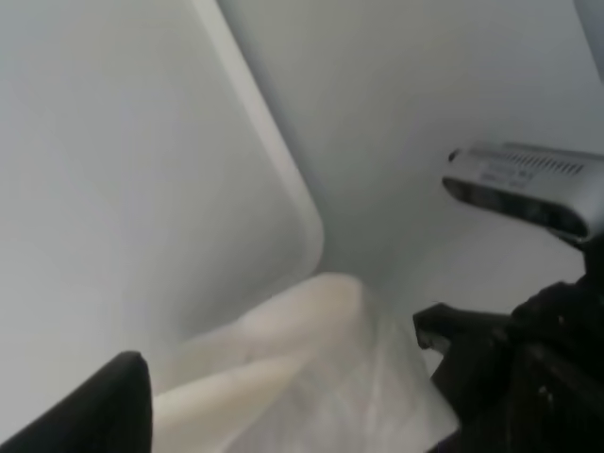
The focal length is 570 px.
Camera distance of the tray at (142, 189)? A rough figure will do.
It's 305 mm away.

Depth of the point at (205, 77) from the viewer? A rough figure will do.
Estimated at 332 mm.

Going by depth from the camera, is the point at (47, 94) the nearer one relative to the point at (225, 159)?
Yes

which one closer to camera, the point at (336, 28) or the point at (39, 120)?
It looks like the point at (39, 120) is nearer.

